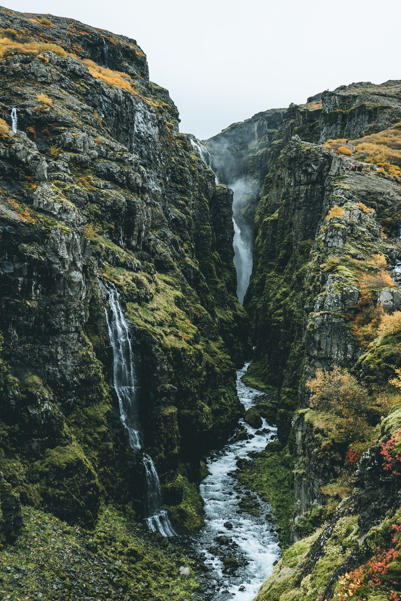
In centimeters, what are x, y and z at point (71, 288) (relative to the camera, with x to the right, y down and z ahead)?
(-1097, -98, 3689)

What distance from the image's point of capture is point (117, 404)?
40667 millimetres

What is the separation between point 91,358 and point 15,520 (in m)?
14.5

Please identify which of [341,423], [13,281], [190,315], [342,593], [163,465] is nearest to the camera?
[342,593]

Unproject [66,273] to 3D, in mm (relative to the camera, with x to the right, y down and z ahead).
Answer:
(-11238, -2242, 36401)

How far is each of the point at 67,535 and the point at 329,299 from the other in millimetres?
29089

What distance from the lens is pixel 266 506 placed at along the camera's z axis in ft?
147

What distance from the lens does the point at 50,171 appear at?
46.7 m

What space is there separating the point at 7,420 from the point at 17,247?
1300cm

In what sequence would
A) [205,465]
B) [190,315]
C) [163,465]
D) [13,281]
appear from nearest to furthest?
[13,281]
[163,465]
[205,465]
[190,315]

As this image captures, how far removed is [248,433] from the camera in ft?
206

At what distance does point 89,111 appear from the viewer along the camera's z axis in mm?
59589

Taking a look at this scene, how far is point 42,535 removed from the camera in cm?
2792

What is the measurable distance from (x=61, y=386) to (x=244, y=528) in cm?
2263

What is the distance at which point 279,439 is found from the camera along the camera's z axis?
59400mm

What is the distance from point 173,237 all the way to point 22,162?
3476 cm

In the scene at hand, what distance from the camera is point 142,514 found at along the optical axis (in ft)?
124

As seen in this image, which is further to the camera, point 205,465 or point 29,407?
point 205,465

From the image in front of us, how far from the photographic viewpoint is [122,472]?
1516 inches

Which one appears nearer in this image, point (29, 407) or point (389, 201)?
point (29, 407)

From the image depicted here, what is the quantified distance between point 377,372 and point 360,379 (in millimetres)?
1952

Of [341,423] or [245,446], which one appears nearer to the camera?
[341,423]

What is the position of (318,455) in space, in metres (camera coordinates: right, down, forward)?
(7.92, 10.44, 28.12)
